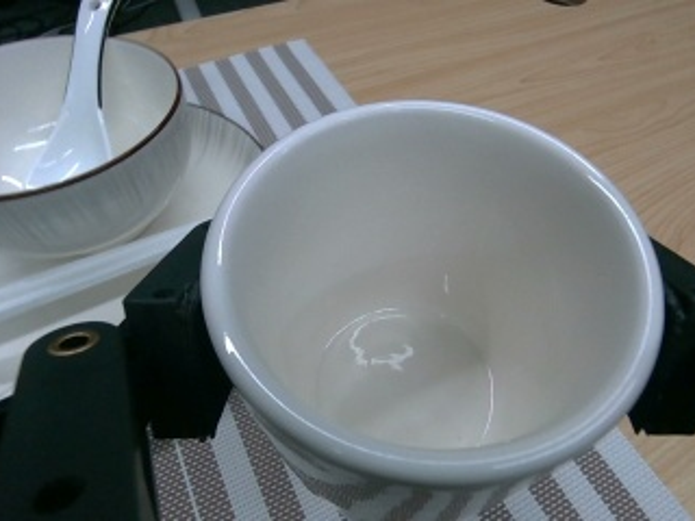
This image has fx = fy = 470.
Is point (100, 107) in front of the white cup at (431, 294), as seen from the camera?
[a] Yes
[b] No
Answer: b
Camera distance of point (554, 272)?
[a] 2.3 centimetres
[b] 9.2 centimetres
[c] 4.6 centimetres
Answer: b
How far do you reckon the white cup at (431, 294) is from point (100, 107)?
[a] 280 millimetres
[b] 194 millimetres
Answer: b
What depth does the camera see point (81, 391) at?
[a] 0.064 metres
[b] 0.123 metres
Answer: a
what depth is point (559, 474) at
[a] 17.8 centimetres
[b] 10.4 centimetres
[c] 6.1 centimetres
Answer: a
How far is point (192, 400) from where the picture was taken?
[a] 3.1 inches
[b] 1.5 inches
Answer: a
